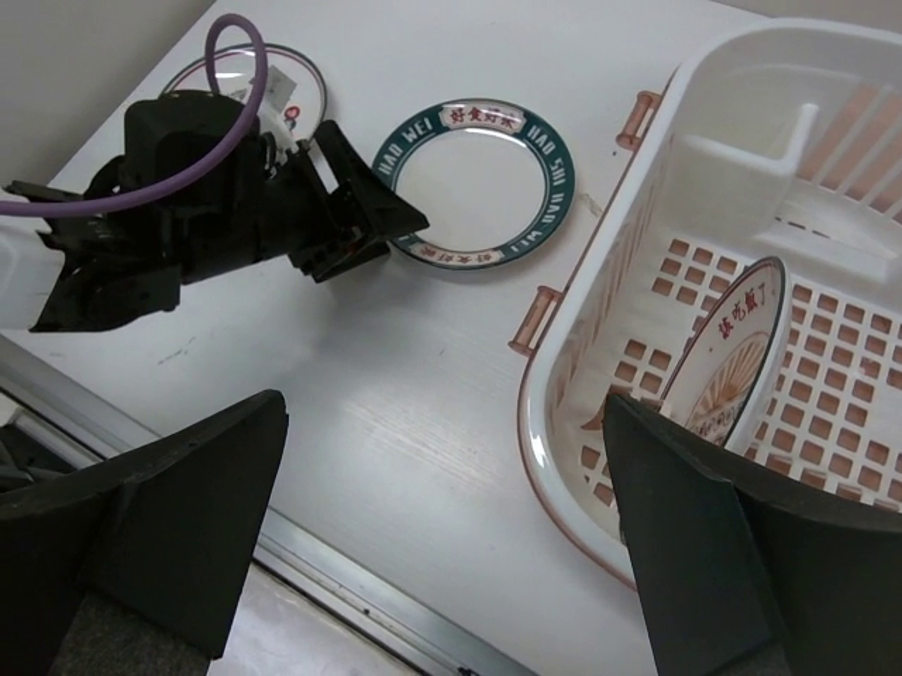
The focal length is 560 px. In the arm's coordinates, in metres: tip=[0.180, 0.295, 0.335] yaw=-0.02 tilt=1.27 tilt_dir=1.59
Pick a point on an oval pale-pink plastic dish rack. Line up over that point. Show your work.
Oval pale-pink plastic dish rack: at (768, 155)
Where the gripper would land: (505, 509)
Error right in the image ≈ 0.218 m
Error up in the image ≈ 0.258 m
Image right, in the arm's axes = (cos(yaw), sin(yaw)) = (cos(-0.02), sin(-0.02)) = (1.000, -0.020)
Image up, in the arm's axes = (-sin(yaw), cos(yaw)) = (0.020, 1.000)
Move = error right * image right + error up * image up = 0.218 * (1.000, -0.020) + 0.258 * (0.020, 1.000) = (0.223, 0.254) m
Target = tip + move = (0.180, 0.295) + (0.223, 0.254) = (0.403, 0.549) m
Length of the move = sqrt(0.223^2 + 0.254^2) = 0.338 m
Lined up to begin with (within 0.02 m)? 0.338 >= 0.02, so no
